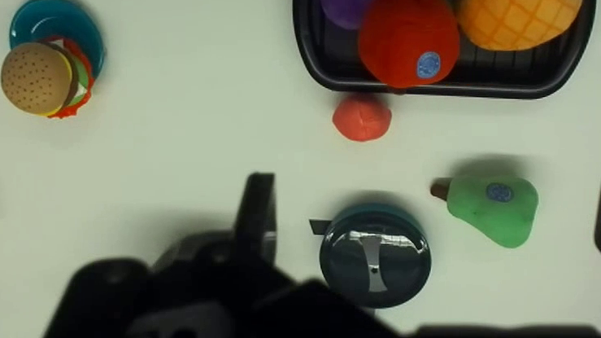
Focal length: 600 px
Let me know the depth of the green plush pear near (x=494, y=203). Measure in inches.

21 inches.

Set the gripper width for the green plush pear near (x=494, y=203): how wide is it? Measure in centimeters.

5 centimeters.

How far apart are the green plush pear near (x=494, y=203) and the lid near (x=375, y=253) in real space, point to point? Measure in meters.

0.13 meters.

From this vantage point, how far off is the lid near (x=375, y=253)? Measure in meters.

0.60 meters.

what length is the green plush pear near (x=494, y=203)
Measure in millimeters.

78 millimeters.

